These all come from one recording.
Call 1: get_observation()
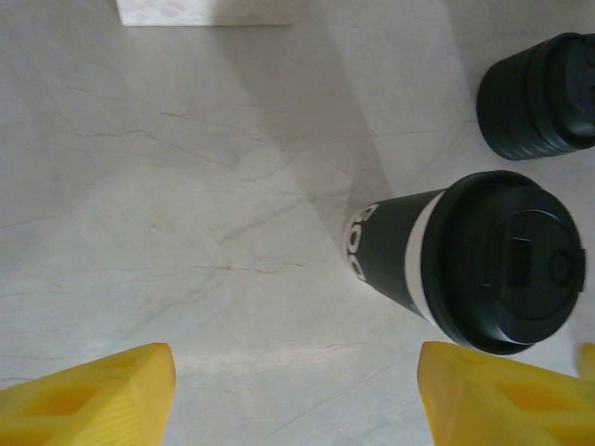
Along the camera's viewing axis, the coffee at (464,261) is 155 millimetres out.
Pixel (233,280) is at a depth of 247 millimetres.
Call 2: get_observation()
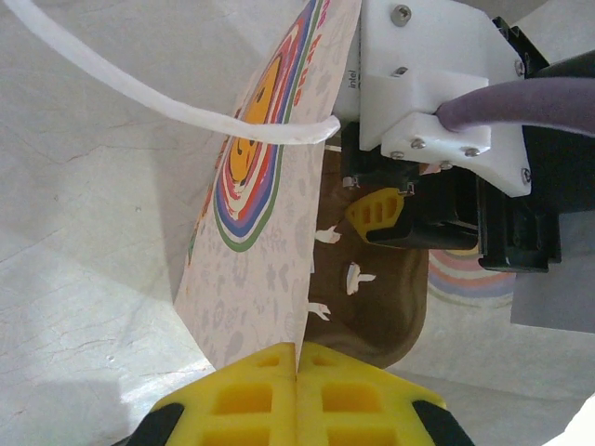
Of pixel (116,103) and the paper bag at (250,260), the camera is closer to the paper bag at (250,260).
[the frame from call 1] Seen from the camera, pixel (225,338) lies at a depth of 247 millimetres.
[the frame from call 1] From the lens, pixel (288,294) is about 260 millimetres away.
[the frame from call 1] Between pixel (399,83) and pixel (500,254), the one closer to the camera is pixel (500,254).
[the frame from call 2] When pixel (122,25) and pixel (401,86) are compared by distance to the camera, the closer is pixel (401,86).
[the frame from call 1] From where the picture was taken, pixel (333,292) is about 272 millimetres away.
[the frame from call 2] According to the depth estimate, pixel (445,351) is 417 millimetres from the camera.
